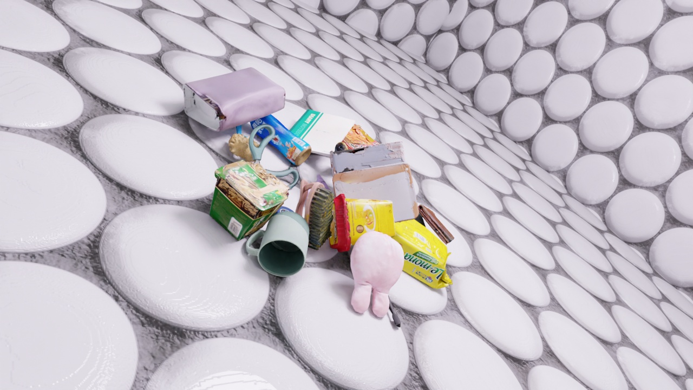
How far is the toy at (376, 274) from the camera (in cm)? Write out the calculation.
Edges: (380, 232), (361, 314)
True span across the view: about 16.2 cm
Apparent span = sqrt((380 - 361)^2 + (314 - 232)^2) = 84 px
Focal length: about 500 px
Depth = focal length * true span / apparent span = 500 * 16.2 / 84 = 96.4 cm
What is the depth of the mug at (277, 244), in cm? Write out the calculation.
Edges: (260, 266), (306, 222)
True span across the view: about 11.7 cm
Apparent span = sqrt((306 - 260)^2 + (266 - 222)^2) = 64 px
Depth = focal length * true span / apparent span = 500 * 11.7 / 64 = 91.4 cm
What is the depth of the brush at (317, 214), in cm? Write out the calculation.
Edges: (318, 182), (309, 247)
True span across the view: about 13.0 cm
Apparent span = sqrt((318 - 309)^2 + (247 - 182)^2) = 66 px
Depth = focal length * true span / apparent span = 500 * 13.0 / 66 = 98.5 cm
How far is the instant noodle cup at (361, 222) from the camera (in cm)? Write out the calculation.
Edges: (331, 223), (394, 222)
True span across the view: about 13.1 cm
Apparent span = sqrt((394 - 331)^2 + (223 - 222)^2) = 63 px
Depth = focal length * true span / apparent span = 500 * 13.1 / 63 = 104.0 cm
